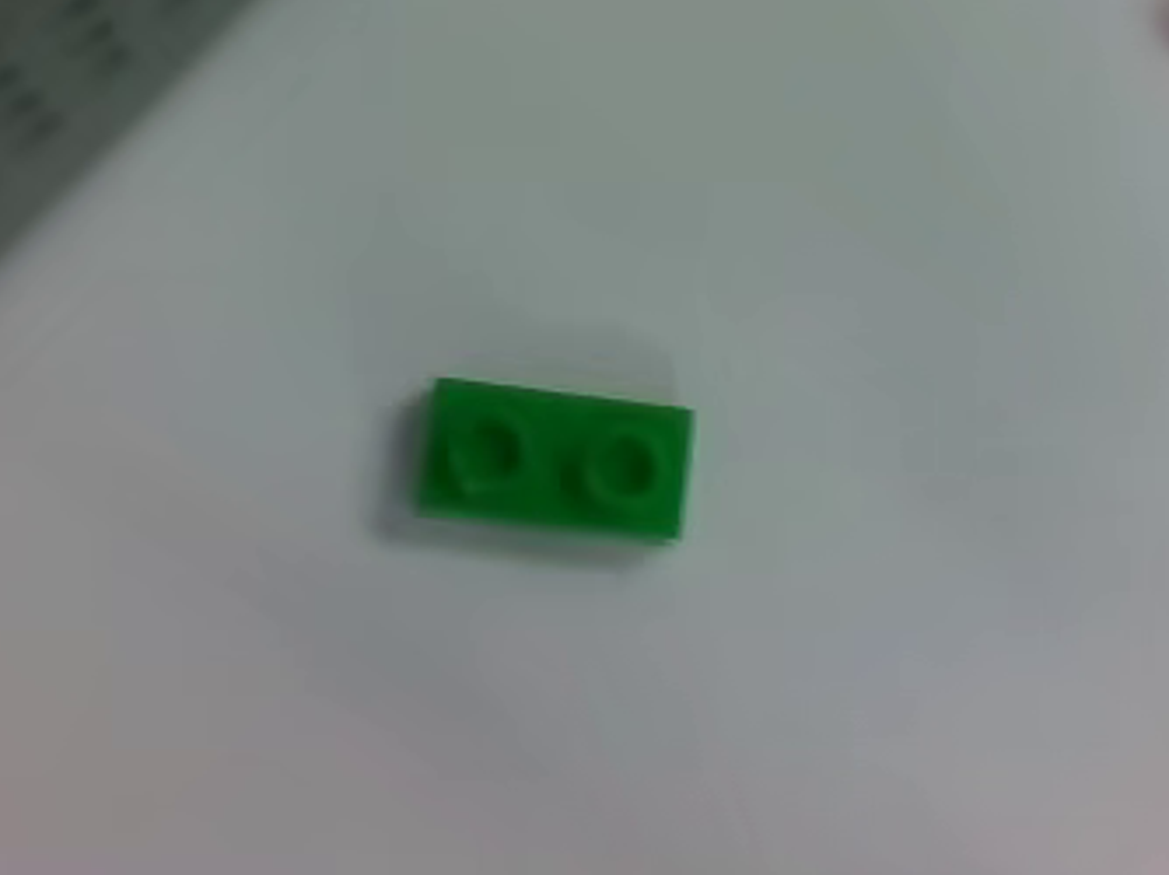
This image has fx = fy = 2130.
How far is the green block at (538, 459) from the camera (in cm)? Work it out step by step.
Physical size ≈ 3.0 cm
Opposite edges: (426, 445), (687, 479)
Size in the image = √((687 − 426)² + (479 − 445)²) = 263 px
Distance from the camera = focal length × physical size ÷ size in the image = 2130 × 3.0 ÷ 263 = 24.3 cm
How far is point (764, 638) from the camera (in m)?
0.251
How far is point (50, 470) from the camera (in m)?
0.252
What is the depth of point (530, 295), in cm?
25.9
